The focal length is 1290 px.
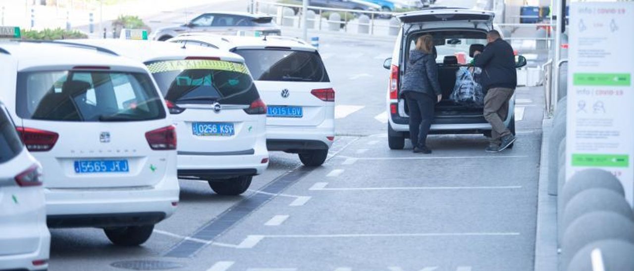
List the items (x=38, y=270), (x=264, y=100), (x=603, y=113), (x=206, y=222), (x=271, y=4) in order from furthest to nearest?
(x=271, y=4) → (x=264, y=100) → (x=206, y=222) → (x=603, y=113) → (x=38, y=270)

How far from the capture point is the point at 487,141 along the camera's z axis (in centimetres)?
1955

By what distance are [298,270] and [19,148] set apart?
9.24ft

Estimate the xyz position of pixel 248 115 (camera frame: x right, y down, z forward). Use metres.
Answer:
(-0.69, -0.20, 13.18)

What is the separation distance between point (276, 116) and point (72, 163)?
623 centimetres

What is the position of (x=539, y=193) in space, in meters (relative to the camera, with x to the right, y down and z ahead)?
(2.25, 0.58, 13.08)

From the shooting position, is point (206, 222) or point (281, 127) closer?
point (206, 222)

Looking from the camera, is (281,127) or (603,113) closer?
(603,113)

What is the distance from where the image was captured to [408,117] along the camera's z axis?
17875mm

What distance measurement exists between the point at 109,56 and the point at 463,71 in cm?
868

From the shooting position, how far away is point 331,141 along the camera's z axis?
1620 cm

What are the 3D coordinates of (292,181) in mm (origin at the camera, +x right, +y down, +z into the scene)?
(-289, 546, 15219)

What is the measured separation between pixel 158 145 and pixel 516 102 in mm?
18805

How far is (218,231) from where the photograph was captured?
11.6m

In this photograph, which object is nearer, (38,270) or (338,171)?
(38,270)

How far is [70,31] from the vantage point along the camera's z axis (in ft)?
135

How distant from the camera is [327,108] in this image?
1606cm

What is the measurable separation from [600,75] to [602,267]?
349 cm

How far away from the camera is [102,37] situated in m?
46.2

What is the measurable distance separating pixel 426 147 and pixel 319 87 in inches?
96.4

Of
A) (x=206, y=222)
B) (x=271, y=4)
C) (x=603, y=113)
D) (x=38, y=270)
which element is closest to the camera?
(x=38, y=270)

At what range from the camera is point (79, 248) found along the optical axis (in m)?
10.6

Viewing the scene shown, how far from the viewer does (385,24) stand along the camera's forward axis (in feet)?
176
